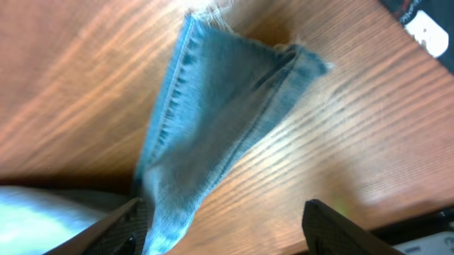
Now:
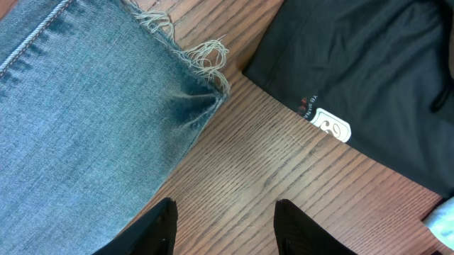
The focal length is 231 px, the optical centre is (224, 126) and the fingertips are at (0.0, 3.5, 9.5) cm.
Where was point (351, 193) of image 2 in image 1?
[420, 115]
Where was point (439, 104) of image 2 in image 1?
out of view
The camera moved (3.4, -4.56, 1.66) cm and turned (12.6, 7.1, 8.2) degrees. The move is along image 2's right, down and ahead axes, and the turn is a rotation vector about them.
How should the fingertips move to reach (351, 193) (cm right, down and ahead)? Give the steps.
In image 1: (420, 115)
Lens distortion: small
Without the rotation = (420, 115) rotated by (-12.6, -7.1, -8.2) degrees = (376, 141)
Disparity in y = 141 − 193 = -52 px
Pixels from centre = 141 − 126 = 15 px
Depth = (focal length × move down − pixels from centre × move ahead) / disparity = (231 × (-4.56) − 15 × 1.66) / (-52) = (-1053.36 − 24.9) / (-52) = -1078.26 / (-52) = 20.7 cm
Right of the camera = (x − centre x) × depth / focal length = (351 − 224) × 20.7 / 231 = 11.4 cm
Down from the camera = (y − centre y) × depth / focal length = (193 − 126) × 20.7 / 231 = 6.0 cm
Offset = (right, down, depth) − fingertips = (11.4, 6.0, 20.7) − (0.0, 3.5, 9.5) = (11.4, 2.5, 11.2) cm
Between the fingers? no
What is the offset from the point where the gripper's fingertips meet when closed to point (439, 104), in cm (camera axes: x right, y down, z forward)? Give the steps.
In image 1: out of view, so can't triangulate
Depth by eye ≈ 17.7 cm
Right of the camera ≈ 16.7 cm
Down from the camera ≈ -1.7 cm
Offset = (right, down, depth) − fingertips = (16.7, -1.7, 17.7) − (0.0, 3.5, 9.5) = (16.7, -5.2, 8.2) cm
Between the fingers? no
